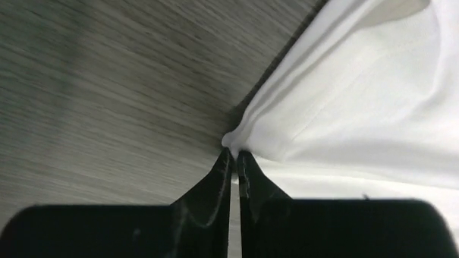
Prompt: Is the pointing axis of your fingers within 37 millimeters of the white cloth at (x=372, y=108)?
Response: No.

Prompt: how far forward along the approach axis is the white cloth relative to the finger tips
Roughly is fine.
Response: 19 millimeters.

